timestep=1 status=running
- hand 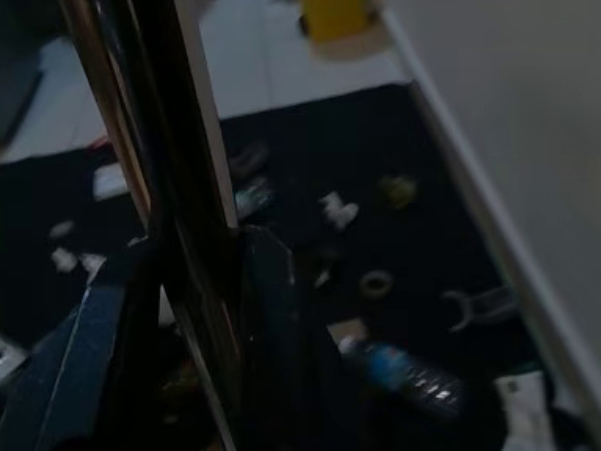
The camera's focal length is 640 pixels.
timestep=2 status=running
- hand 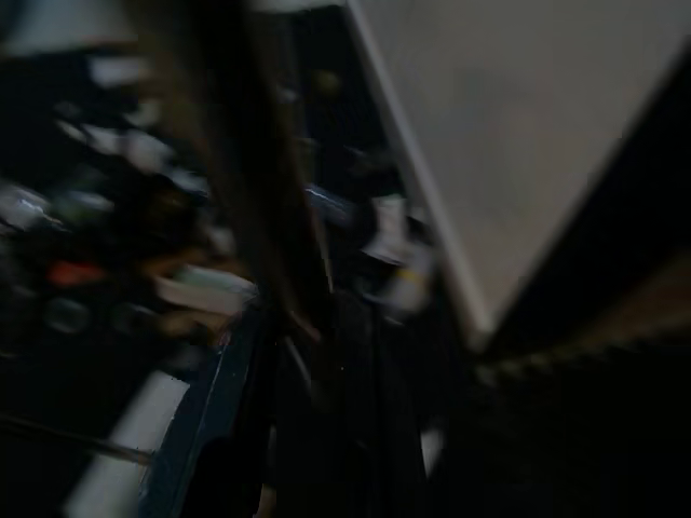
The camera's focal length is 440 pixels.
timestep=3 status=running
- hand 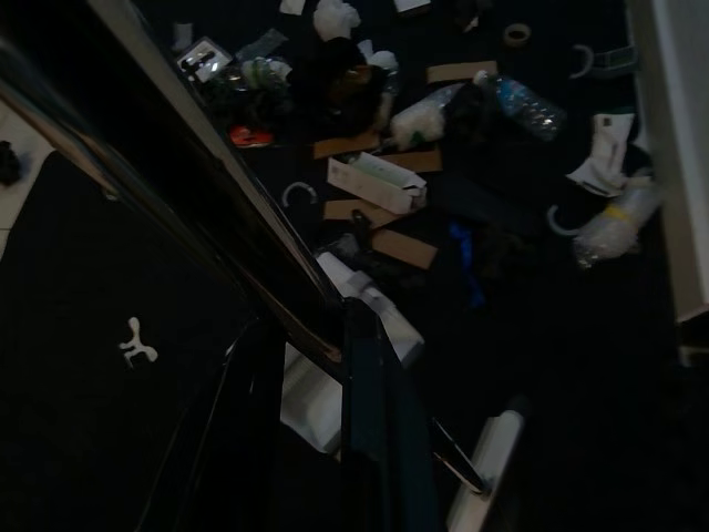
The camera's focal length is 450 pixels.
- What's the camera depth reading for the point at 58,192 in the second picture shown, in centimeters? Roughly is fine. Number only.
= 103
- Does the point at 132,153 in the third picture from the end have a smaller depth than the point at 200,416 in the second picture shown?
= no
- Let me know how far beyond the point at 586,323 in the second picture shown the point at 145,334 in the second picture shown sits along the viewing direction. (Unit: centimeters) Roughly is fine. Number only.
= 13
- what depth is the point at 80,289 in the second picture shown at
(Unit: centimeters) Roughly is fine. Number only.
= 89
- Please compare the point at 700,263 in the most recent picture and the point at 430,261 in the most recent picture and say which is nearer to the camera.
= point at 700,263 in the most recent picture
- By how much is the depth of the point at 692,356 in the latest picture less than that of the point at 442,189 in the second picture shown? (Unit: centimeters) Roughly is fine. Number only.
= 19
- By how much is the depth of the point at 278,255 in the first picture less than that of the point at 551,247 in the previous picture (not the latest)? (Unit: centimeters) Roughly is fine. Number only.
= 38
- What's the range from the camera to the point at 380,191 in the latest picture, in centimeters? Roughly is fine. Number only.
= 76
